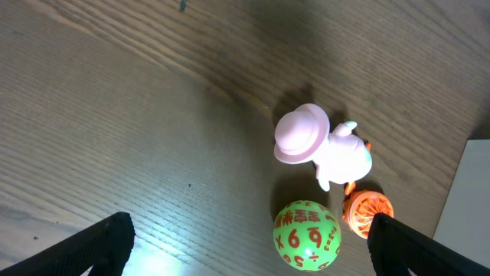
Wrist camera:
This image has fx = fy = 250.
<question>If something struck the pink toy at pixel (x=338, y=152) on its left as seen in the photo, would the pink toy at pixel (x=338, y=152) move toward the edge or the middle of the frame?</question>
<answer>the edge</answer>
<question>Should a centred tool travel away from or towards the left side of the frame to grab the pink toy at pixel (x=338, y=152)?</question>
<answer>away from</answer>
